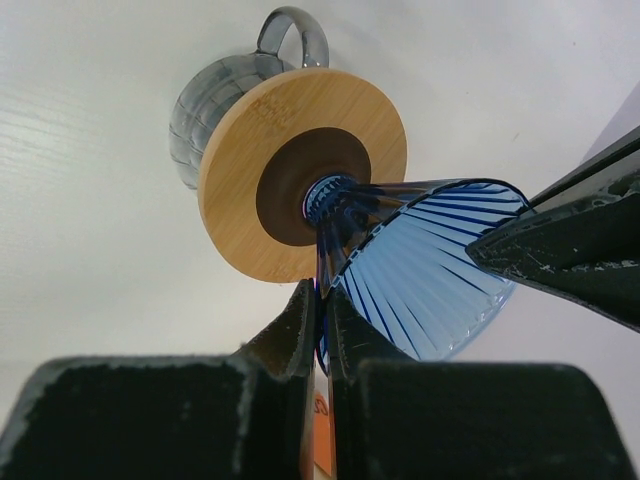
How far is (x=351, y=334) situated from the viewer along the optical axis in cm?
9.0

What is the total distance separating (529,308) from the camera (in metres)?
0.58

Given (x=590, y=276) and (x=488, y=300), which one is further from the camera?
(x=488, y=300)

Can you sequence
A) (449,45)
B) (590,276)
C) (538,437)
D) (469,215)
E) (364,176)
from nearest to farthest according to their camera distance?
(538,437) → (590,276) → (469,215) → (364,176) → (449,45)

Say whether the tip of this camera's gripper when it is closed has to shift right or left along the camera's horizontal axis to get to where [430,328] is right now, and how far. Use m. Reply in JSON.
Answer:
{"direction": "right", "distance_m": 0.048}

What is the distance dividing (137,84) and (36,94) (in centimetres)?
5.3

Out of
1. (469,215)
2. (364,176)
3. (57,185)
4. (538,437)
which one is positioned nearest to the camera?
(538,437)

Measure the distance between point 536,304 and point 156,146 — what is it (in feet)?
1.80

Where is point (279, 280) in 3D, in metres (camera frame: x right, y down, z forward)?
(-0.026, 0.021, 0.225)

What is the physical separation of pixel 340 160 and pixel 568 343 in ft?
1.64

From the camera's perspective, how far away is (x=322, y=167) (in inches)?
7.79

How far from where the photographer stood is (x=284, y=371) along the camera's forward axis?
0.07 metres

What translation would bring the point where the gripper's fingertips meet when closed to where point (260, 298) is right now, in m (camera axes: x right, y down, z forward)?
(-0.061, 0.037, 0.232)

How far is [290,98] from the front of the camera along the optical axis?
174 mm

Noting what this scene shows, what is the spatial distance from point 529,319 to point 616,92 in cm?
32.7

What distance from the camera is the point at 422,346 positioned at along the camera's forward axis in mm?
170

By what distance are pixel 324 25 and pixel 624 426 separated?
0.56m

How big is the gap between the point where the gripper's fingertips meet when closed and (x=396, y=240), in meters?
0.05

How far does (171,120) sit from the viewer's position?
0.842 ft

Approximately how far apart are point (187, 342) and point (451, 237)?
0.926 ft

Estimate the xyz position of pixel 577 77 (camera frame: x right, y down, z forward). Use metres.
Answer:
(0.292, -0.191, 0.446)

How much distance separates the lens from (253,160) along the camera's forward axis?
0.589ft

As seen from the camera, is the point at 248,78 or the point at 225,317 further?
the point at 225,317

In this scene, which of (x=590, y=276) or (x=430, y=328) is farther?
(x=430, y=328)

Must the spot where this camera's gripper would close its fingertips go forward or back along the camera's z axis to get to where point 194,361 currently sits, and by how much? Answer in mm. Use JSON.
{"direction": "back", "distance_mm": 116}

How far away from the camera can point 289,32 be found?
26.4cm

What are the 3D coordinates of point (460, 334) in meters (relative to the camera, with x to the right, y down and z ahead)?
(0.060, 0.040, 0.171)
